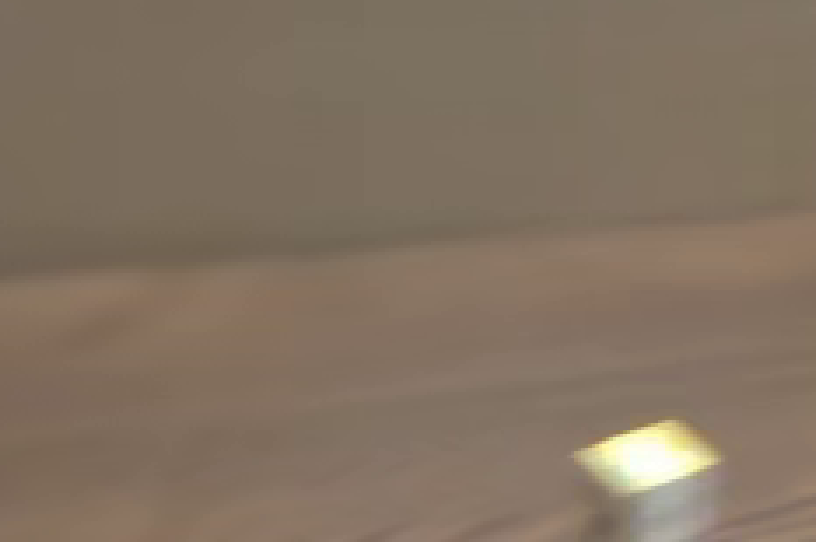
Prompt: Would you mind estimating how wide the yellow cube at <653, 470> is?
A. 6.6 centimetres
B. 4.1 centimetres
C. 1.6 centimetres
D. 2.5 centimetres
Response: B.

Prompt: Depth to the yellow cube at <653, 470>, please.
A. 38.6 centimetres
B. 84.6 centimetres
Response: A.

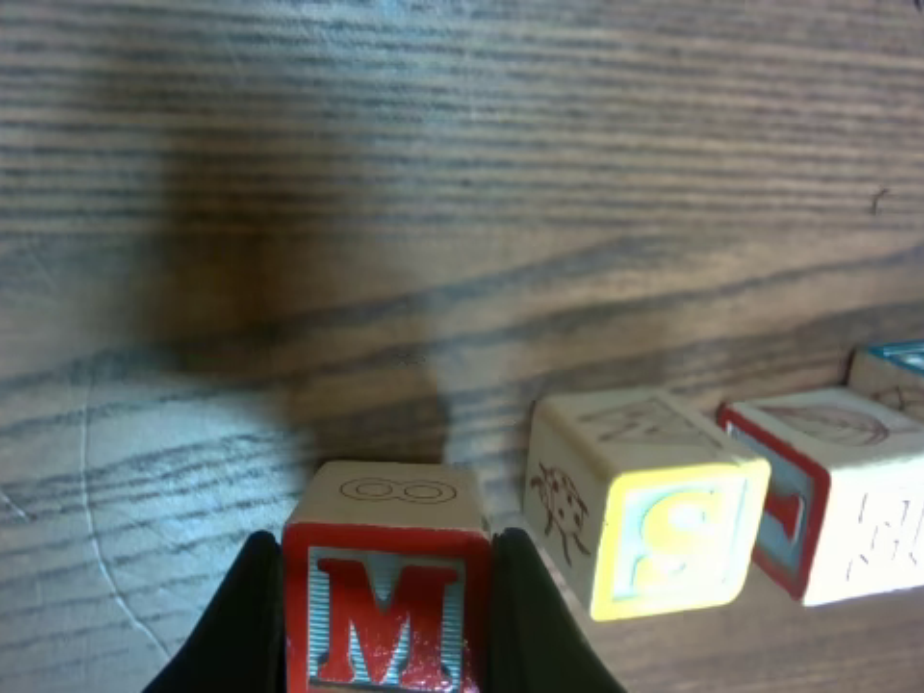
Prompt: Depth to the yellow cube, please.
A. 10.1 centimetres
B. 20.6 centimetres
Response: A.

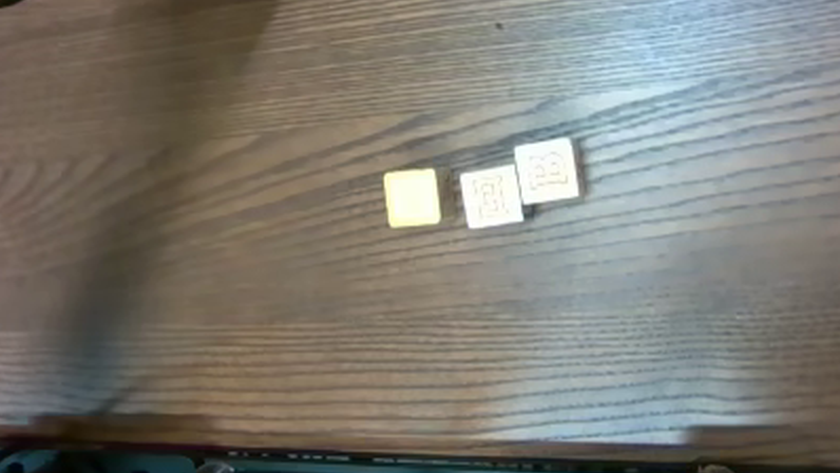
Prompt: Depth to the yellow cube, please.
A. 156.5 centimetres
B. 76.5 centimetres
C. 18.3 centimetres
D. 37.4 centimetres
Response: D.

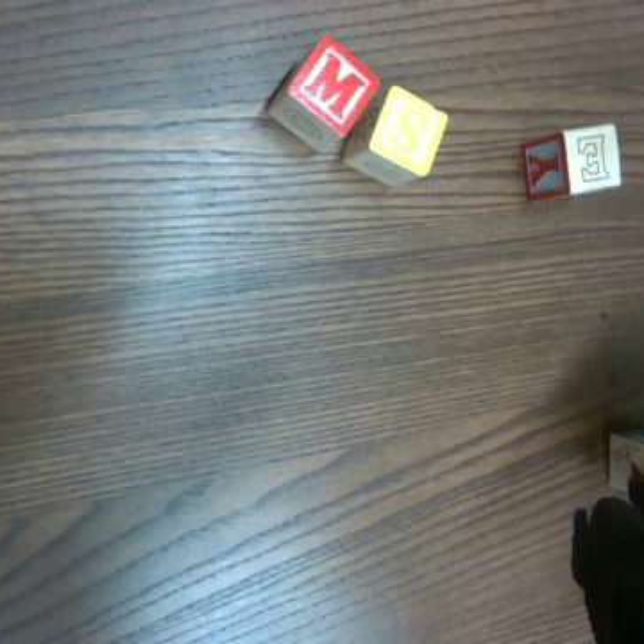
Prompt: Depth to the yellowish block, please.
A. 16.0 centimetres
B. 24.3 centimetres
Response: B.

